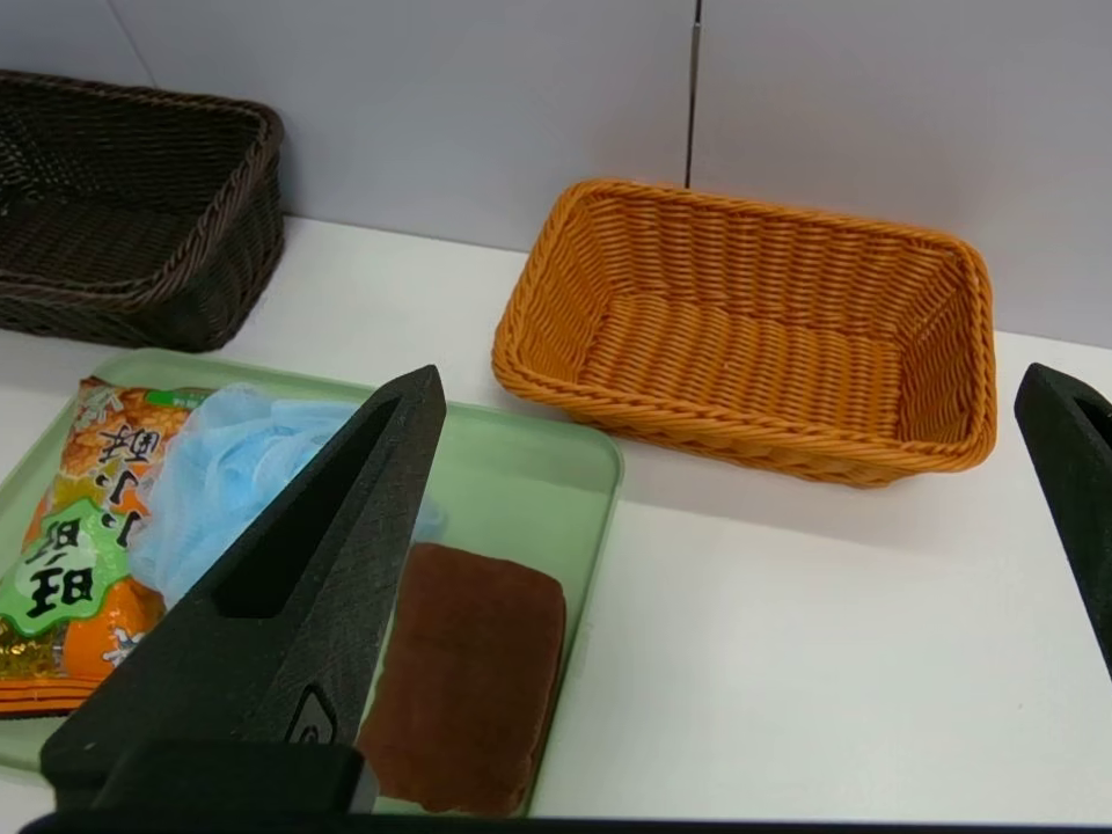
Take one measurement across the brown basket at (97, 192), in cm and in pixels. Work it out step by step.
Real size ≈ 19.0 cm
Edge pixels: (77, 338), (108, 84)
Apparent size = √((108 - 77)² + (338 - 84)²) = 256 px
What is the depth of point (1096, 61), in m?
0.410
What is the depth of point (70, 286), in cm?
45.0
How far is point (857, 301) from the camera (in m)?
0.549
